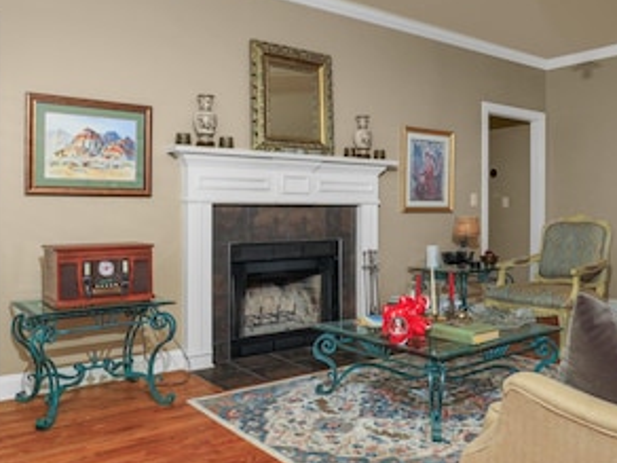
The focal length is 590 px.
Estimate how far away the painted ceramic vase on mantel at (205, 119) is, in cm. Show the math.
Endpoints: (205, 93), (205, 146)
True size ≈ 34.2 cm
Size in pixels = 146 - 93 = 53 px
Depth = focal length · true size / size in pixels = 590 · 34.2 / 53 = 380.7 cm
